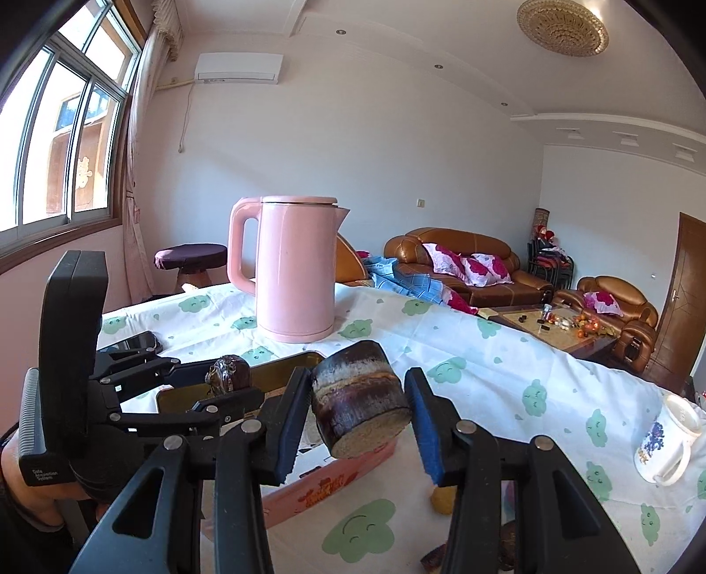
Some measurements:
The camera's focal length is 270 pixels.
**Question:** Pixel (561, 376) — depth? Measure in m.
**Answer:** Estimated at 0.316 meters.

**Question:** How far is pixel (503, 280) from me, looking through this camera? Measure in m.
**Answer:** Roughly 2.725 meters from the viewpoint.

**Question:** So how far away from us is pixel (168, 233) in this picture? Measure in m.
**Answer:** 1.966 meters, roughly.

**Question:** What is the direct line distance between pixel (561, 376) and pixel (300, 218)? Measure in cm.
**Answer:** Around 46.1 centimeters.

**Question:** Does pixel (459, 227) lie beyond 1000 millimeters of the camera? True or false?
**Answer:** True

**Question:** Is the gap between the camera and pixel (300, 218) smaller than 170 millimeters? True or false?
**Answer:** False

